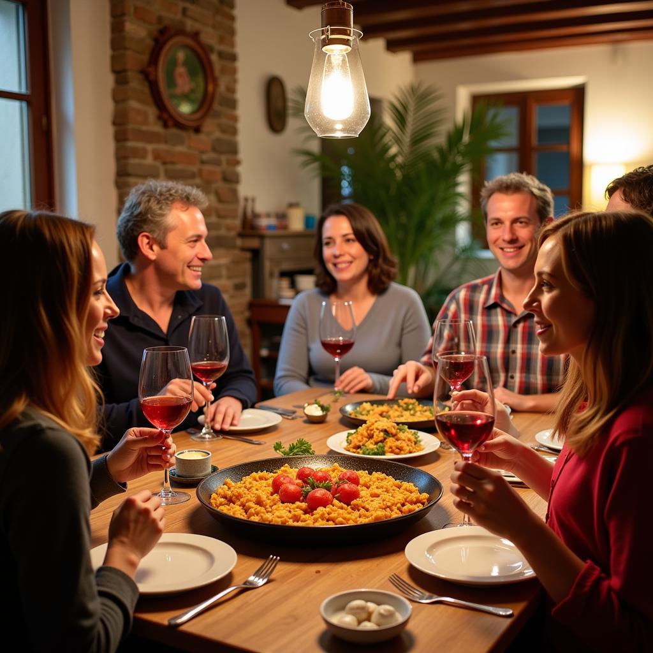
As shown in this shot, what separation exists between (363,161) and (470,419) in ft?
14.9

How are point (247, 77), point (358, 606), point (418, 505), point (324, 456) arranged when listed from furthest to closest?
point (247, 77), point (324, 456), point (418, 505), point (358, 606)

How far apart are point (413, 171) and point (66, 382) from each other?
15.9 feet

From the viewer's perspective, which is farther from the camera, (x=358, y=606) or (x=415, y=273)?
(x=415, y=273)

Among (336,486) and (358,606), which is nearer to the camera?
(358,606)

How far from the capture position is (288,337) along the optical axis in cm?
325

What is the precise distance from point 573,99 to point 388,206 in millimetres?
2622

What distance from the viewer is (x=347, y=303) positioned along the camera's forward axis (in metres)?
2.54

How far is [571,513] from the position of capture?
1.21m

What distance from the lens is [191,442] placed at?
204 centimetres

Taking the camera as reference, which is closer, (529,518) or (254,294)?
(529,518)

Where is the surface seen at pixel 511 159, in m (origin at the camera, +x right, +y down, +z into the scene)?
(1.82, -1.64, 7.53)

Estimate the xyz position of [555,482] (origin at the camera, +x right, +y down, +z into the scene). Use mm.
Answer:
(398, 271, 1334)

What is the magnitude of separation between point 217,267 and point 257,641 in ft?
12.9

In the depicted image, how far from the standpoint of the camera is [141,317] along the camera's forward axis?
8.40 feet

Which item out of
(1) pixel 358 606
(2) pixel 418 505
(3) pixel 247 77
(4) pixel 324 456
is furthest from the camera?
(3) pixel 247 77

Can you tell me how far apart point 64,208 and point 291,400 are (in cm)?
204

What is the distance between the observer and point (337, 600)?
1.08 metres

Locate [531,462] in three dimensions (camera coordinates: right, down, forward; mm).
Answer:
(400, 264, 1500)

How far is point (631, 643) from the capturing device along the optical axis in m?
1.08

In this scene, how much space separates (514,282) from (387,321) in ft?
2.17

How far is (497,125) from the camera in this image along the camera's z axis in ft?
18.5

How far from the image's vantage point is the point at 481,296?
111 inches
